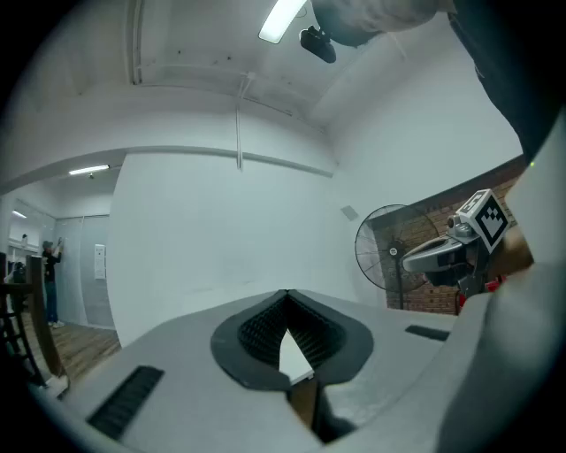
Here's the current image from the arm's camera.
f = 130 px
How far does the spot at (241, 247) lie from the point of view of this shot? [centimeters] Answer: roughly 95.6 cm
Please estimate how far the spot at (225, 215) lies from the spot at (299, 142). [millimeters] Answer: roughly 1340 mm
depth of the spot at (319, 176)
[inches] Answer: roughly 64.8 in
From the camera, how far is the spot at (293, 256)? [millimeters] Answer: roughly 1138 mm
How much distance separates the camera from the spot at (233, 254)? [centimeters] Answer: roughly 91.1 cm
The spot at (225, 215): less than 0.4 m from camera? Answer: no
